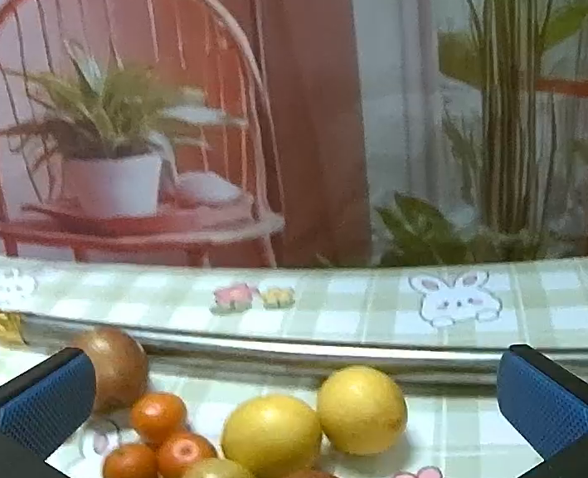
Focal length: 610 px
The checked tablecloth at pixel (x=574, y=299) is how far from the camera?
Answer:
50.1 centimetres
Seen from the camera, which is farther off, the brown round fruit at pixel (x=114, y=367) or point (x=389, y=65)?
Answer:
point (x=389, y=65)
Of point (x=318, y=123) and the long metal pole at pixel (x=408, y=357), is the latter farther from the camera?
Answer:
no
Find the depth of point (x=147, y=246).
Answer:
83.9 centimetres
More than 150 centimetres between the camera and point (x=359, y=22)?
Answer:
no
